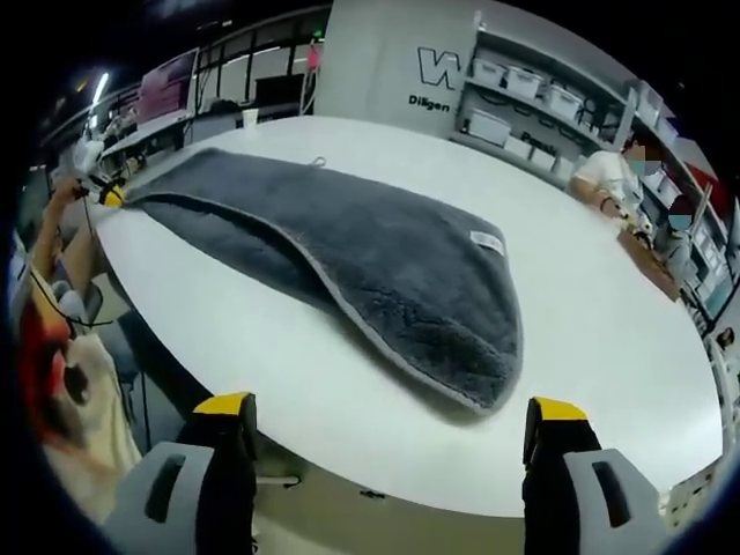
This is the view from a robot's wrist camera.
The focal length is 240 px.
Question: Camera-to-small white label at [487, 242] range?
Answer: 0.294 meters

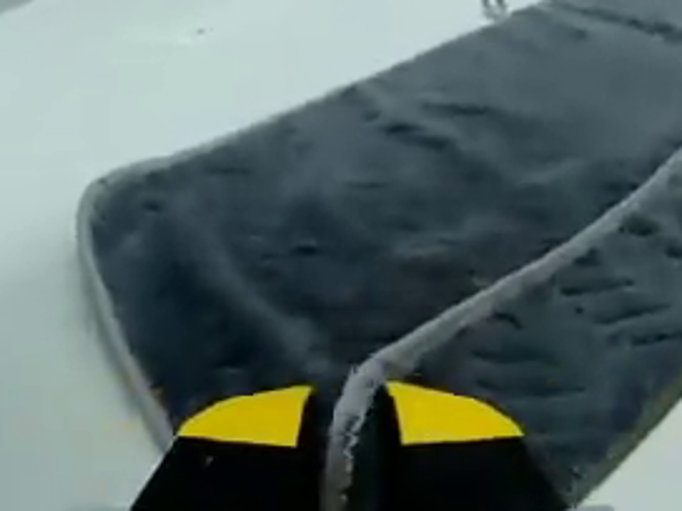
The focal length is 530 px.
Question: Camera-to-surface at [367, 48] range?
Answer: 0.385 meters

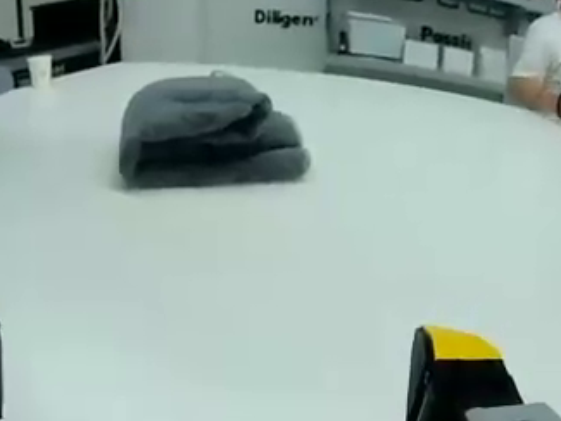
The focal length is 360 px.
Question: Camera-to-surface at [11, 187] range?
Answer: 0.319 meters

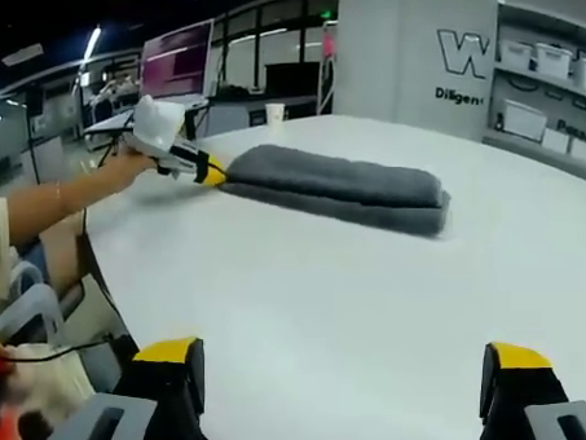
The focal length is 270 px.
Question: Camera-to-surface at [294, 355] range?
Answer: 0.186 meters

